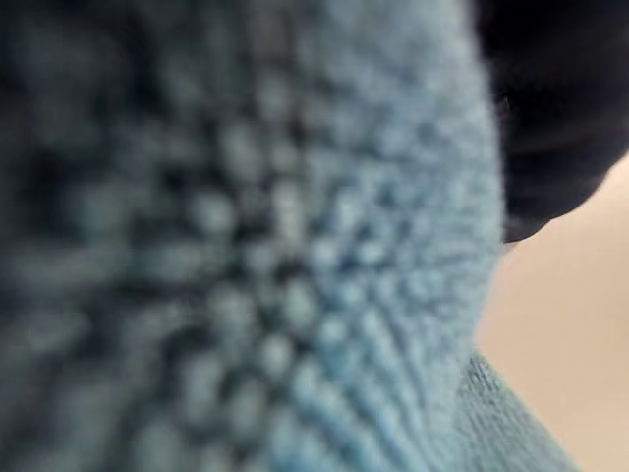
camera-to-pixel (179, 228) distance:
65 millimetres
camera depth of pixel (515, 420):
76 millimetres
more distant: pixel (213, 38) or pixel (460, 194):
pixel (460, 194)
